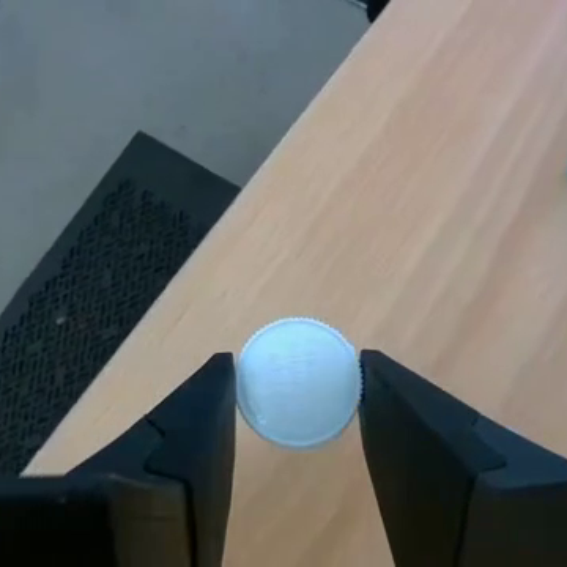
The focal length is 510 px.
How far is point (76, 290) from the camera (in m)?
0.652
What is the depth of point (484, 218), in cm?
18.8
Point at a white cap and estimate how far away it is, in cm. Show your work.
Pixel: (298, 364)
Edge pixels: (299, 318), (299, 448)
Span in pixels = 448 - 318 = 130 px
Actual span ~ 2.5 cm
Distance from the camera = focal length * actual span / span in pixels = 510 * 2.5 / 130 = 9.8 cm
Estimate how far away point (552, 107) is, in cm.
19.6
